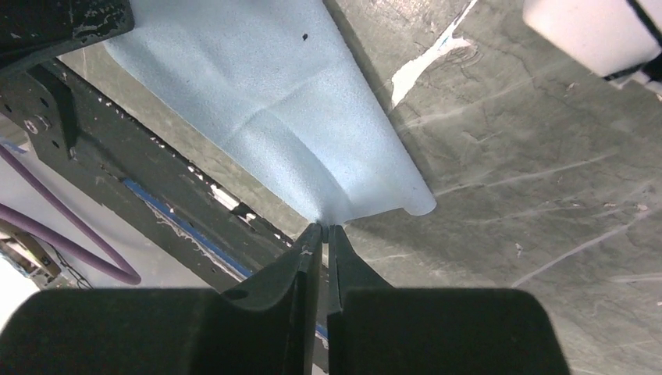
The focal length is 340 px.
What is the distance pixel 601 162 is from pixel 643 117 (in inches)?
0.59

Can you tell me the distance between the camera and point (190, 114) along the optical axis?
142 millimetres

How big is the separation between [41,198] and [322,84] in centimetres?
37.7

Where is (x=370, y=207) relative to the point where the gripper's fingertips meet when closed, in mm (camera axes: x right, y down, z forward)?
(20, -10, -5)

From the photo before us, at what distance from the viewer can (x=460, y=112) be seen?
10.5 centimetres

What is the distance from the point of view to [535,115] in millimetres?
96

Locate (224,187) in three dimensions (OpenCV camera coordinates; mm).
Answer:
(-63, 1, 189)

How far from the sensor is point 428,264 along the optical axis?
15.2cm

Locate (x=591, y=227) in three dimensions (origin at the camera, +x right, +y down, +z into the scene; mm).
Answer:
(82, 13, 108)

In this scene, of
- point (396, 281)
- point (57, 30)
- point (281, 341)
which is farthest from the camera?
point (396, 281)

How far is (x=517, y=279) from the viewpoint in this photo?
13.4cm

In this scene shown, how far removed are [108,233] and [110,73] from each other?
0.20 meters

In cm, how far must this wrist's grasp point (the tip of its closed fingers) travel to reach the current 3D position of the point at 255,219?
5.8

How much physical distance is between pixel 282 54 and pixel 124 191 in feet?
0.62

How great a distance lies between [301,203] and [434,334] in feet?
0.39

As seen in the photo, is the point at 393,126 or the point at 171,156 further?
the point at 171,156

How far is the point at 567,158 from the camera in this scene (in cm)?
9.9

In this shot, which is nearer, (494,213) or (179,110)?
(494,213)

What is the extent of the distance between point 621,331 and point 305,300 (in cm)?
12.5

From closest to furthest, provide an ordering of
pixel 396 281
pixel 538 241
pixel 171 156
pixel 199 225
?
pixel 538 241, pixel 396 281, pixel 171 156, pixel 199 225

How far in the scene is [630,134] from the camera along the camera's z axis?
0.09 m

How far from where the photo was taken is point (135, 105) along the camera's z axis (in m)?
0.18

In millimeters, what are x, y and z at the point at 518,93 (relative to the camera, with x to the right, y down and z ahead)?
(51, -26, 94)

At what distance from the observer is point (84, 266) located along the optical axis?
0.44m

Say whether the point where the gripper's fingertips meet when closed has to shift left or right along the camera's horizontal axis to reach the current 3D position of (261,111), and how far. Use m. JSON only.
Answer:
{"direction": "left", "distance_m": 0.023}

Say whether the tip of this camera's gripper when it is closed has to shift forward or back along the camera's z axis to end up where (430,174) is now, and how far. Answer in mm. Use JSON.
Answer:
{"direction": "back", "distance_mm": 26}

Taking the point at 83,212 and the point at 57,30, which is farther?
the point at 83,212
